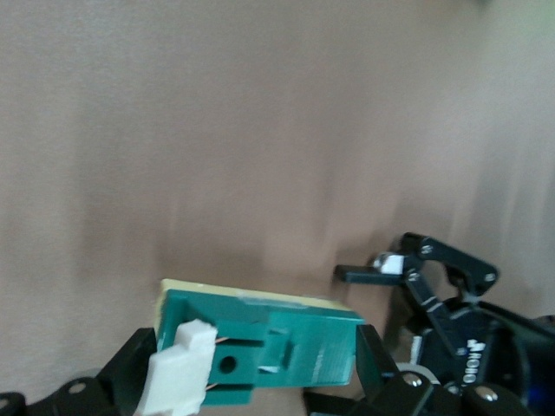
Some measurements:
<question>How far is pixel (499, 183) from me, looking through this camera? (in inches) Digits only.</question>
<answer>11</answer>
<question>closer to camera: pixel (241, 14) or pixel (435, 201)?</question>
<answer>pixel (241, 14)</answer>
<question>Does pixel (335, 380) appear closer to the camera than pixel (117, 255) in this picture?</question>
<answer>No</answer>
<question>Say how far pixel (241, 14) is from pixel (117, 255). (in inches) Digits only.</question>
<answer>6</answer>
